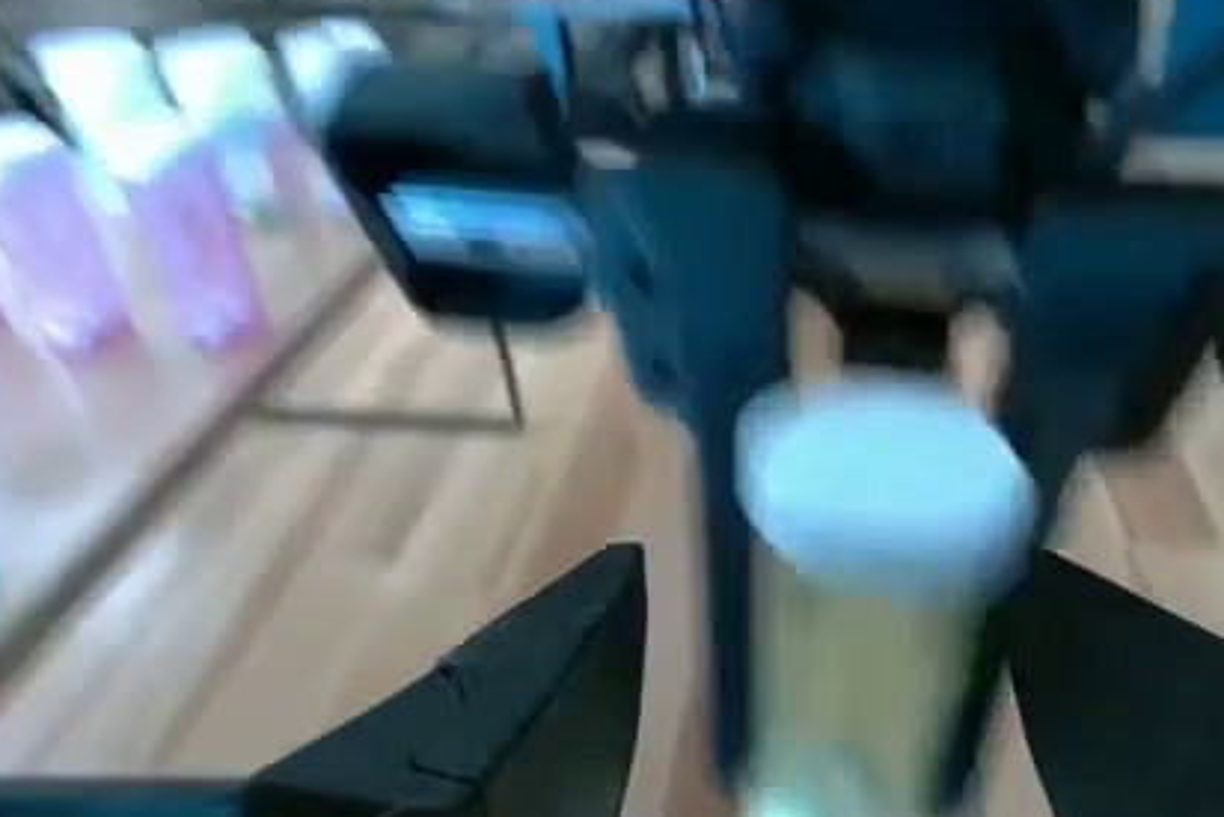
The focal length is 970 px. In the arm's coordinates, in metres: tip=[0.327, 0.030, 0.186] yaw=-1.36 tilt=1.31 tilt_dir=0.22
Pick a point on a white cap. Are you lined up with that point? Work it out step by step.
White cap: pixel (883, 479)
Where the gripper would land if lowered vertically: (844, 594)
Error right in the picture: about 0.003 m
Error up in the picture: about -0.005 m, ignoring height (the point only appears above the landing spot because of the viewpoint)
Picture right, in the arm's axes = (cos(yaw), sin(yaw)) = (cos(-1.36), sin(-1.36)) = (0.209, -0.978)
Picture up, in the arm's axes = (-sin(yaw), cos(yaw)) = (0.978, 0.209)
Move = error right * picture right + error up * picture up = 0.003 * (0.209, -0.978) + (-0.005) * (0.978, 0.209) = (-0.004, -0.004) m
Target = tip + move = (0.327, 0.030) + (-0.004, -0.004) = (0.323, 0.026) m
Distance to move = sqrt((-0.004)^2 + (-0.004)^2) = 0.006 m
Lined up (within 0.02 m)? 0.006 < 0.02, so yes
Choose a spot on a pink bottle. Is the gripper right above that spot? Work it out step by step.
Pink bottle: pixel (13, 164)
Where the gripper would land if lowered vertically: (844, 594)
Error right in the picture: about -0.206 m
Error up in the picture: about 0.165 m
Picture right, in the arm's axes = (cos(yaw), sin(yaw)) = (cos(-1.36), sin(-1.36)) = (0.209, -0.978)
Picture up, in the arm's axes = (-sin(yaw), cos(yaw)) = (0.978, 0.209)
Move = error right * picture right + error up * picture up = -0.206 * (0.209, -0.978) + 0.165 * (0.978, 0.209) = (0.118, 0.236) m
Target = tip + move = (0.327, 0.030) + (0.118, 0.236) = (0.445, 0.266) m
Distance to move = sqrt(0.118^2 + 0.236^2) = 0.264 m
Lined up (within 0.02 m)? 0.264 >= 0.02, so no
